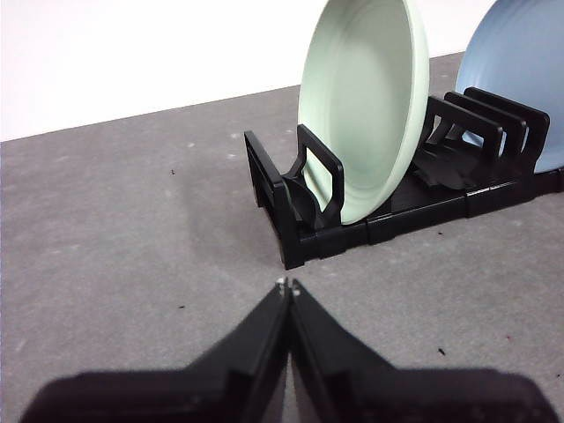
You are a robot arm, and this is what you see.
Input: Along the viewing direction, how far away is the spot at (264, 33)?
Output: 737 millimeters
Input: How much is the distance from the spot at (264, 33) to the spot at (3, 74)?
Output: 442 millimeters
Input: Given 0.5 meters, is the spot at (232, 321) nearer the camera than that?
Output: yes
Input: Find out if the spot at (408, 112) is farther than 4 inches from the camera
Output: yes
